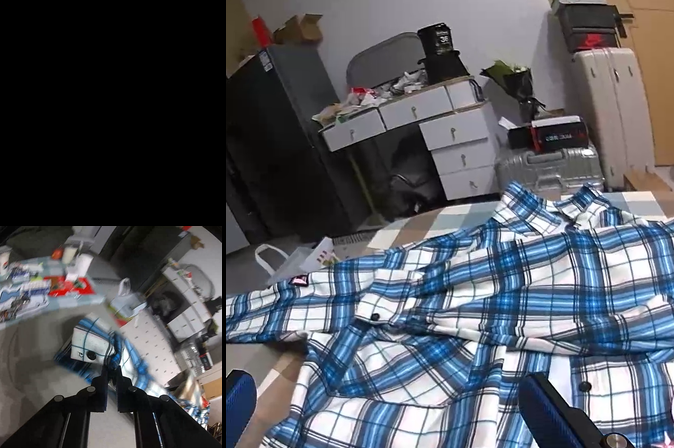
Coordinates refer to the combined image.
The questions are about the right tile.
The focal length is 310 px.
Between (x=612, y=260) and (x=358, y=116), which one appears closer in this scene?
(x=612, y=260)

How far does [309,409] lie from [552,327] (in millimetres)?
247

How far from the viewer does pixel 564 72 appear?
5.277 feet

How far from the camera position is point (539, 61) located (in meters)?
1.627

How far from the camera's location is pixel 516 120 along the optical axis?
1.708 metres

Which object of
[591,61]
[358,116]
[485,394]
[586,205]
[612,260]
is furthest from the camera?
[358,116]

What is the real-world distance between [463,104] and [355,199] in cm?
96.5

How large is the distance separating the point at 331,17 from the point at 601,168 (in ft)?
6.449

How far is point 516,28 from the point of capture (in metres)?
1.572

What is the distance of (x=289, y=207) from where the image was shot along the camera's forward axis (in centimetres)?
211.9

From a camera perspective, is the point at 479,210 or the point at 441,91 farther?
the point at 441,91

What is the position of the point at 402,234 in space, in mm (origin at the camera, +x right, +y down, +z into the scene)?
(-88, 19, 587)

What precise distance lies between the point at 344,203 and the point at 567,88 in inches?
61.28

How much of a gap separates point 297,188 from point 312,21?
129.7 centimetres

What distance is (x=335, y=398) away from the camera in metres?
0.259

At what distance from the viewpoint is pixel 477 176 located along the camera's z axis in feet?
5.337

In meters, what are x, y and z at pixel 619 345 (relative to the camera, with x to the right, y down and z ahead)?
(0.154, 0.096, 0.234)

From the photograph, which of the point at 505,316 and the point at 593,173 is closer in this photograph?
the point at 505,316

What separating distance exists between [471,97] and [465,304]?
1339mm

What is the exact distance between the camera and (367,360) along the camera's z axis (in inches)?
12.13

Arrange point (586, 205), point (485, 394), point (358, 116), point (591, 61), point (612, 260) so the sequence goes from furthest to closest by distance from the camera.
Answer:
1. point (358, 116)
2. point (591, 61)
3. point (586, 205)
4. point (612, 260)
5. point (485, 394)

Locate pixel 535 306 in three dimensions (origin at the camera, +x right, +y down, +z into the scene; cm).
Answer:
(8.6, 7.9, 29.9)

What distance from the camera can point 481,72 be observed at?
1.629m
